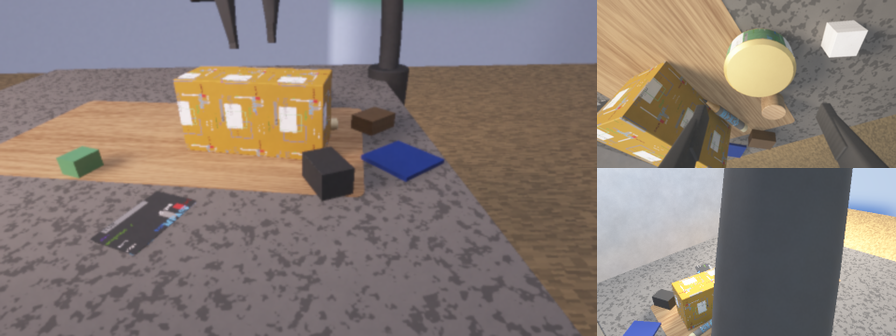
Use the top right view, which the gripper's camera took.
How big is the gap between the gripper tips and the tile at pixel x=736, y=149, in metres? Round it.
0.31 metres
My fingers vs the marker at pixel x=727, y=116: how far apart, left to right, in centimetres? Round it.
Left by 5 centimetres
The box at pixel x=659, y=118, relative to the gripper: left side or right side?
Left
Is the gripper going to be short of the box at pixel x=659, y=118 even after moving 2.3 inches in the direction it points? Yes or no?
No
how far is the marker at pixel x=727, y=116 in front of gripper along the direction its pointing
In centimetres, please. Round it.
10 centimetres
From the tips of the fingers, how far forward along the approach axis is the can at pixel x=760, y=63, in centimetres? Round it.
7 centimetres
